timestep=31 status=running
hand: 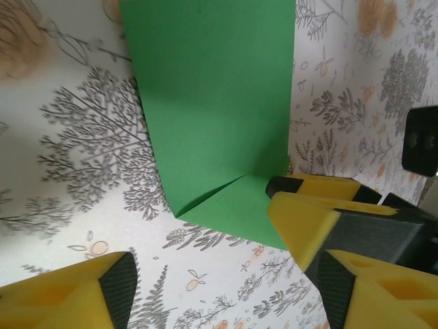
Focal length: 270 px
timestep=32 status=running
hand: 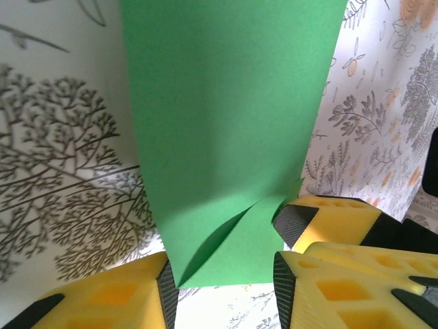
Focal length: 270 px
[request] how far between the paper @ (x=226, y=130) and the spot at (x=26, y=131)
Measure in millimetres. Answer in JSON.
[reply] {"value_mm": 58}
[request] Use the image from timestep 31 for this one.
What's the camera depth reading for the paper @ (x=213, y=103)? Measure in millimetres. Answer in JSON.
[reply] {"value_mm": 140}
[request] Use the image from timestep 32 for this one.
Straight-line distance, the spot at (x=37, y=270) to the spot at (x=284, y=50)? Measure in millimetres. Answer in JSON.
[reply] {"value_mm": 106}
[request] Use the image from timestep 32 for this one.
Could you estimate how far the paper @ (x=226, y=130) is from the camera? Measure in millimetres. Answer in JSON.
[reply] {"value_mm": 95}
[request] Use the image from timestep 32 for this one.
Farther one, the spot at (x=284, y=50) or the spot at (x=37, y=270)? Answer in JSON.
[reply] {"value": "spot at (x=284, y=50)"}
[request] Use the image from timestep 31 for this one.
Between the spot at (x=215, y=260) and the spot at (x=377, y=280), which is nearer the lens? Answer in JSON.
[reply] {"value": "spot at (x=377, y=280)"}
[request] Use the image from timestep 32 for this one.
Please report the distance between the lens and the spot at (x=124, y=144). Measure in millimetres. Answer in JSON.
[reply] {"value_mm": 78}
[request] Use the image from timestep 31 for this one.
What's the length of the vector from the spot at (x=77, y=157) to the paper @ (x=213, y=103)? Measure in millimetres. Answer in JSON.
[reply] {"value_mm": 70}
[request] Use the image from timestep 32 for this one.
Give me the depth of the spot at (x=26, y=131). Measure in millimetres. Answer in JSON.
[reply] {"value_mm": 61}
